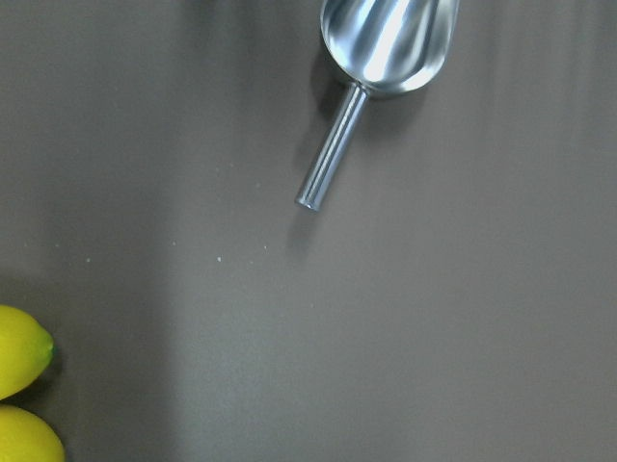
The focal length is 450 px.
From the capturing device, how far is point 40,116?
12.94 inches

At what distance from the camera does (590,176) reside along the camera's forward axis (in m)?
0.397

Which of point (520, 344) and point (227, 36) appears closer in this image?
point (227, 36)

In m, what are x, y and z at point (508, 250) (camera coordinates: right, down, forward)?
(0.174, 0.019, 0.391)

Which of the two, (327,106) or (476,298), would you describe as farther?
(476,298)

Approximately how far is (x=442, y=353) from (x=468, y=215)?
12.3 cm

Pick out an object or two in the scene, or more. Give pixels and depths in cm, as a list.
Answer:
- metal scoop [387,44]: 33.9 cm

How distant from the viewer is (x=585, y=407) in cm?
41.5

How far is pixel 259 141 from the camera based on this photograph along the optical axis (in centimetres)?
35.3

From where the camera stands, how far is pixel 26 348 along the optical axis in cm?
29.8

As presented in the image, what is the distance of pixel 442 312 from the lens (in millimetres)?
387

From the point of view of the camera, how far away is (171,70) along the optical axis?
34.0cm

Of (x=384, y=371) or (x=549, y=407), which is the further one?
(x=549, y=407)

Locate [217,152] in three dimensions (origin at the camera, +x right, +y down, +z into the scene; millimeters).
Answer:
(-72, -60, 349)

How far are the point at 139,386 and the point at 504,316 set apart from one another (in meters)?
0.315

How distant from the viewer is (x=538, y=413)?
0.408 meters

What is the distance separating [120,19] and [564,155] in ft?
1.250

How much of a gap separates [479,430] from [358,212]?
0.750ft
